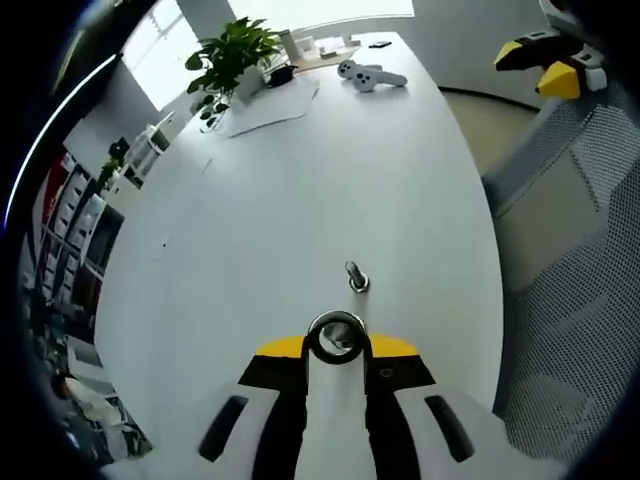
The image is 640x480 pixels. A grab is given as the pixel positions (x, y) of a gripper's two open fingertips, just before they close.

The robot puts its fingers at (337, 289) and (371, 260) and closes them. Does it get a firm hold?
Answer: Yes

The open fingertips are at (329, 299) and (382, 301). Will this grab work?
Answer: No

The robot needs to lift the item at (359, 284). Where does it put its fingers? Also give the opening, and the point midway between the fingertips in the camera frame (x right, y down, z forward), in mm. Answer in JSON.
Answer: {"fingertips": [[341, 284], [371, 268]], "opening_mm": 32, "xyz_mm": [21, 31, 195]}

